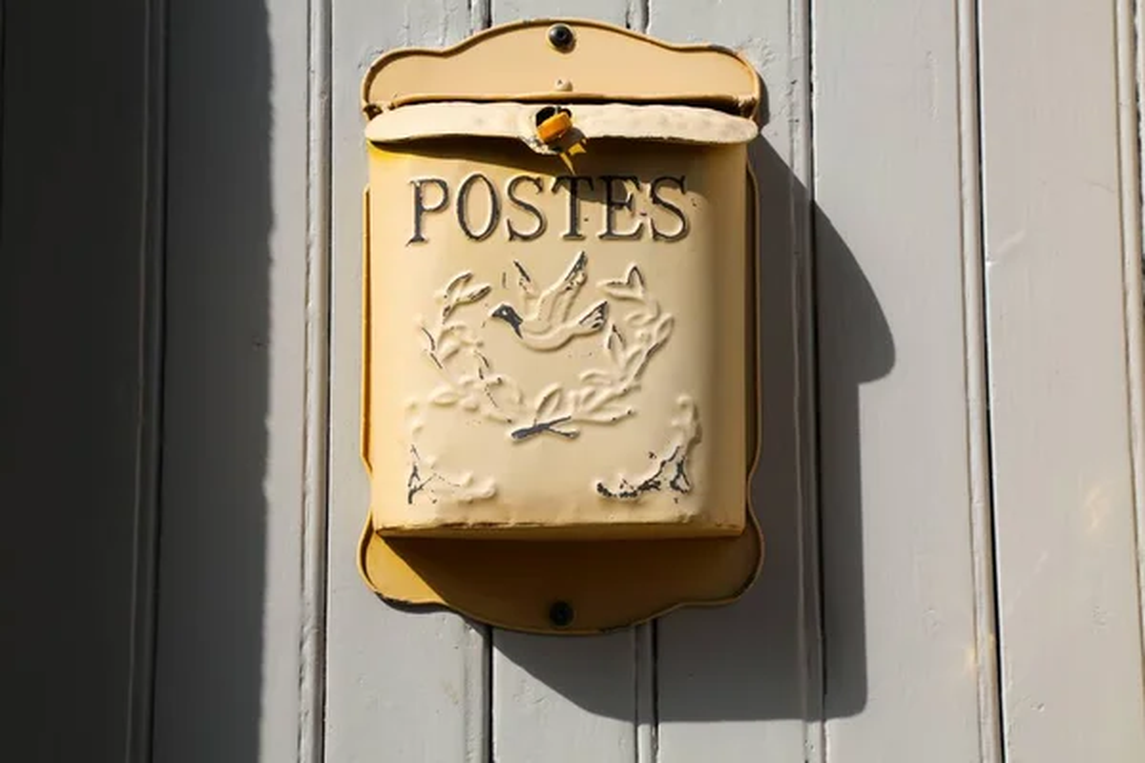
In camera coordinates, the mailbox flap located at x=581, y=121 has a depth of 1.6 meters.
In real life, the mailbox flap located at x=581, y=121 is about 0.2 meters long.
